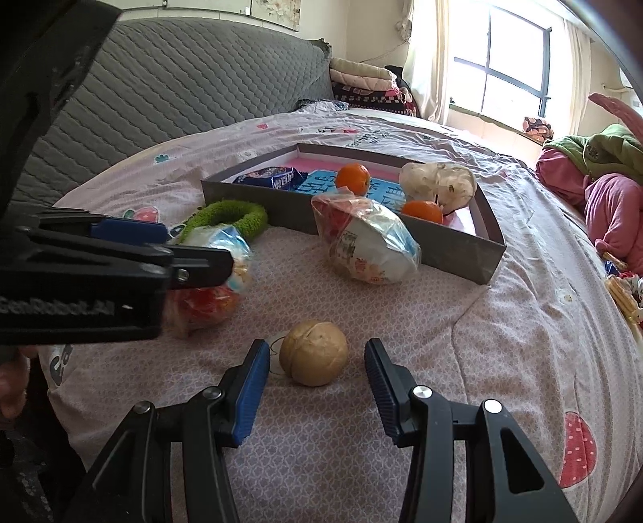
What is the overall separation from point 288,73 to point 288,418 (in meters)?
1.529

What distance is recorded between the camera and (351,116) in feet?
2.714

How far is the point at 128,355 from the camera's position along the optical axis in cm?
11.4

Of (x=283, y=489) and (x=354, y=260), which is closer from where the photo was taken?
(x=283, y=489)

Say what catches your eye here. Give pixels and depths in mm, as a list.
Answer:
- walnut [314, 352]: 107 mm

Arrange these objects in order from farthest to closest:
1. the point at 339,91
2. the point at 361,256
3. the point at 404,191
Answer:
1. the point at 339,91
2. the point at 404,191
3. the point at 361,256

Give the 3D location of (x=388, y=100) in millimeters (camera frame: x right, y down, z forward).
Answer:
(529, -1378, 1453)

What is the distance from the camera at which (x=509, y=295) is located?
0.160 metres

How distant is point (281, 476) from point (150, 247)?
0.343 feet

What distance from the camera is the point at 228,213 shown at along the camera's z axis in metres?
0.216

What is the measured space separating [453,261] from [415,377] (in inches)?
4.13

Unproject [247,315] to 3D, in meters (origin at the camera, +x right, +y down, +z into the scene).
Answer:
(-0.043, 0.021, 0.145)

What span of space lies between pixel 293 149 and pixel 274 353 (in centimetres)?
37.1

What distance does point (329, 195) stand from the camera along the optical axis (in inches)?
6.06

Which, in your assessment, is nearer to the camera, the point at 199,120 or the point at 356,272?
the point at 356,272

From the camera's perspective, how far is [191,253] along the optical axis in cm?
9.8

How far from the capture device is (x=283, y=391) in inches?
4.32

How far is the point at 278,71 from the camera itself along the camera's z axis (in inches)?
36.88
